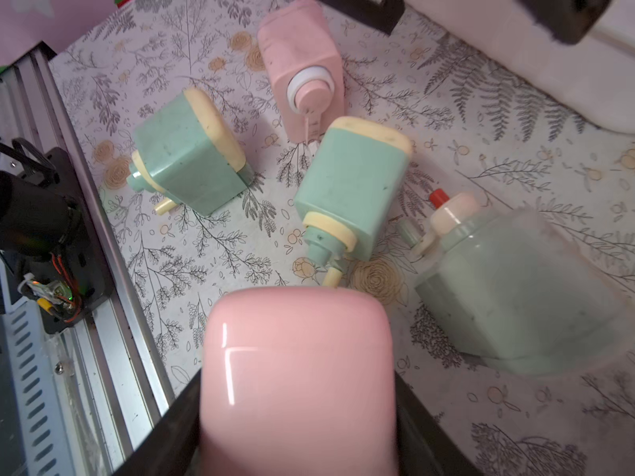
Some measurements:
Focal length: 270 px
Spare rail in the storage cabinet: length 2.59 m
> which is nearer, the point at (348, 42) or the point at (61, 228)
The point at (61, 228)
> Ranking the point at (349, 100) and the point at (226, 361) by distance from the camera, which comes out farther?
The point at (349, 100)
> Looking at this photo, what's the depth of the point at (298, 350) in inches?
2.7 inches
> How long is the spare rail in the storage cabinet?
The spare rail is 2.59 m long.
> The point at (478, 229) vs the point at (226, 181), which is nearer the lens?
The point at (478, 229)
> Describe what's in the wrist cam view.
Several toy-like pump bottles in pale green and pink lie on a patterned surface, along with a larger translucent bottle on the right. A glossy pink object fills the bottom center, close to the camera. Metal rails and some wired hardware run along the left edge.
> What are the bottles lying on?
They're on a pale surface printed with plants and flowers.
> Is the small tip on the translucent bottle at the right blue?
No, it's red.
